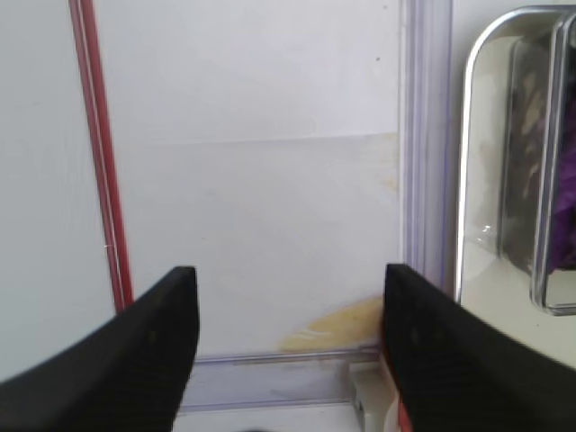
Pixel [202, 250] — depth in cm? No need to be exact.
25

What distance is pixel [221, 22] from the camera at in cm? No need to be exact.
22

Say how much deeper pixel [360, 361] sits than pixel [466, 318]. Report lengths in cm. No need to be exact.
18

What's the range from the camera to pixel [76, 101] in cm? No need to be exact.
23

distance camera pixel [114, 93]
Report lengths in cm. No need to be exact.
23

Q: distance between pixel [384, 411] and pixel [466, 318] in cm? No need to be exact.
16

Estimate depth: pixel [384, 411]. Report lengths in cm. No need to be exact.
23

